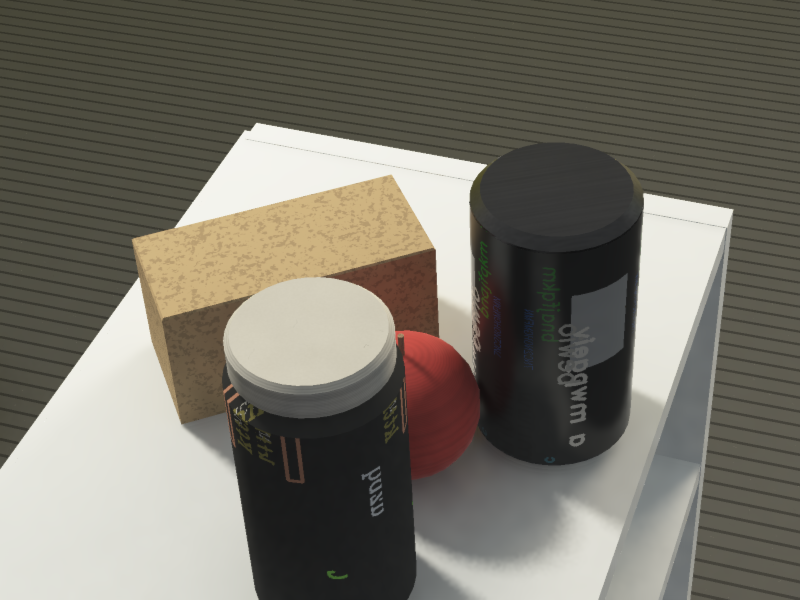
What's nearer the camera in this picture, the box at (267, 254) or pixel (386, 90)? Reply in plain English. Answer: I'd say the box at (267, 254).
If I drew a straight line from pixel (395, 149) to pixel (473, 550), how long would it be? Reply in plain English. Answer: I'd say 26.8 centimeters.
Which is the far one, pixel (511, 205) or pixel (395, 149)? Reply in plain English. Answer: That would be pixel (395, 149).
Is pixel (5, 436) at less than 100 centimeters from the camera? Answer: No.
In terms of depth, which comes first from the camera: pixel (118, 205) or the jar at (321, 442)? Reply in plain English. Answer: The jar at (321, 442), it seems.
